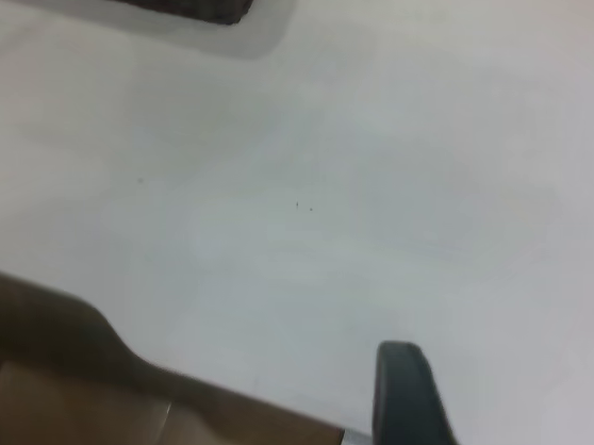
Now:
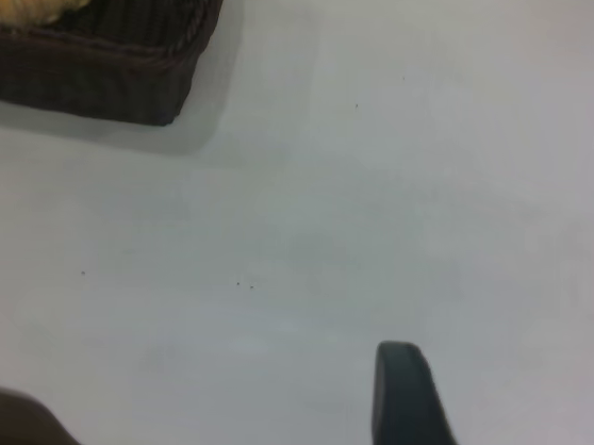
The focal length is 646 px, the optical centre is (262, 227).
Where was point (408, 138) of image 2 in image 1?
[496, 56]
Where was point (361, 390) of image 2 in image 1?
[416, 323]
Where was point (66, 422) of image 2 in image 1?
[119, 327]
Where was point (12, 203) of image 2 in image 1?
[70, 100]
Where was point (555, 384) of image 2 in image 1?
out of view
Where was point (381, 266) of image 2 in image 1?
[451, 197]
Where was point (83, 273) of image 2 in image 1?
[140, 179]
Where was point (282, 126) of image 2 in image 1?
[358, 33]
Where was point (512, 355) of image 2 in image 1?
[580, 301]
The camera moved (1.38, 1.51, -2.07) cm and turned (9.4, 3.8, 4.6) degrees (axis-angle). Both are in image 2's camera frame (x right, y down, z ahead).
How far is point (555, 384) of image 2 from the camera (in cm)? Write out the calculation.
Same point in image 1: out of view, so can't triangulate
Depth ≈ 43.7 cm
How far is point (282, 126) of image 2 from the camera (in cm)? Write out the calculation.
Same point in image 1: (358, 33)
Lens distortion: small
Without the rotation = (358, 33) rotated by (-9.4, -3.8, -4.6) degrees = (301, 140)
Parallax in x = 301 − 282 = 19 px
Pixels from centre = 301 − 262 = 39 px
Depth = (focal length × move right − pixels from centre × move ahead) ÷ parallax = (646 × 1.38 − 39 × (-2.07)) ÷ 19 = (891.48 − (-80.73)) ÷ 19 = 972.21 ÷ 19 = 51.2 cm
